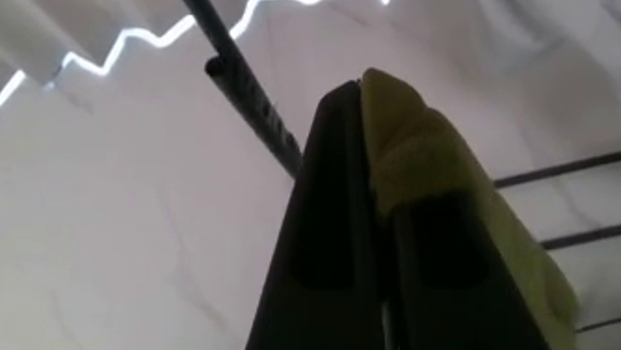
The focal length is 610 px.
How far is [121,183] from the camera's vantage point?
1.48 metres

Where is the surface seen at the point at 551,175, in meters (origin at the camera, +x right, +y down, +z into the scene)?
(0.488, 0.000, 1.222)

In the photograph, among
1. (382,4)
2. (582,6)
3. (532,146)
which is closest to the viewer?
(582,6)

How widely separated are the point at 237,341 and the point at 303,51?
27.39 inches

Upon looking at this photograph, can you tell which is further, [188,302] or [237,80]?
[188,302]

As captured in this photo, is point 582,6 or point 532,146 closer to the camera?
point 582,6

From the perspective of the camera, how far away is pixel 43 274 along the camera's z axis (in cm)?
143.7

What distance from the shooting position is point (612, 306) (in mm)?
1118

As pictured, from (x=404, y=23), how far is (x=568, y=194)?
549 mm

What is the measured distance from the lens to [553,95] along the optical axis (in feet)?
4.20

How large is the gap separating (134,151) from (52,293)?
0.38 m

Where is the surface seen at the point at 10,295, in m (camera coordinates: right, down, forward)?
(-0.705, 0.279, 1.439)

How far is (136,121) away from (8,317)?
0.54 meters

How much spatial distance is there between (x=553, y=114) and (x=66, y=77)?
4.101 feet

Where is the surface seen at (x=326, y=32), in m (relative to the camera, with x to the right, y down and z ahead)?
(0.040, -0.359, 1.484)

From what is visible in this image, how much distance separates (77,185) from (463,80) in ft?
3.19

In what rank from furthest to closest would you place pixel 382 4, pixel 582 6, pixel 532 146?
pixel 382 4 > pixel 532 146 > pixel 582 6

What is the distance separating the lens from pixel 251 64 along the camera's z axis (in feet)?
4.91

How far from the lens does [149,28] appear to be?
1.58 meters

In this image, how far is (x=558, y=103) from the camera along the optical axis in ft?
4.17

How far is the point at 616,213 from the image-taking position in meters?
1.17

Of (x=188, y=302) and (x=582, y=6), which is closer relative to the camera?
(x=582, y=6)

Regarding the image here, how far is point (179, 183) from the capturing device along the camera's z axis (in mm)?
1437
